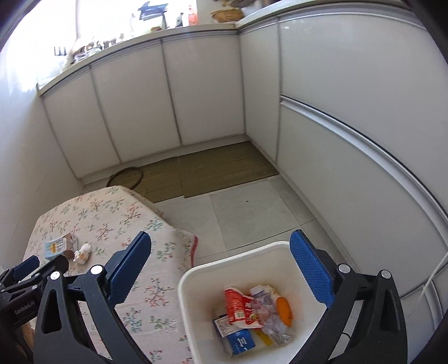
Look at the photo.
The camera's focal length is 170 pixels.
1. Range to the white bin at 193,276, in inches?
Looks like 10.4 inches.
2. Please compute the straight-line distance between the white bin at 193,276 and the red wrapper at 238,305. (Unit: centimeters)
Around 14.8 centimeters.
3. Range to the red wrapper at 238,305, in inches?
Depth: 12.3 inches.
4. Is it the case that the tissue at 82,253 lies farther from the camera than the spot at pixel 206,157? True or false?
false
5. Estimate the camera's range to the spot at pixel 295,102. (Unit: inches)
About 19.1 inches from the camera.
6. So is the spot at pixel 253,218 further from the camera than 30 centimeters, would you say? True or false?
true
